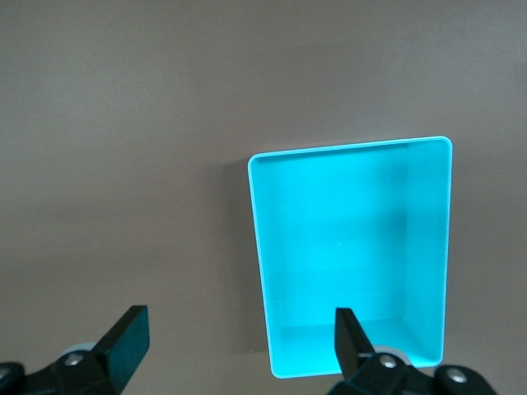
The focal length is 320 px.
Question: How far ahead, along the approach direction, is the turquoise plastic bin at [352, 217] from the gripper fingers?
[1] 89 mm
[2] 214 mm
[3] 138 mm
[4] 331 mm
Answer: 4

Question: how far is the turquoise plastic bin at [352, 217] off the gripper centerline, left or right?
[1] left by 148 mm
[2] right by 148 mm
Answer: 2

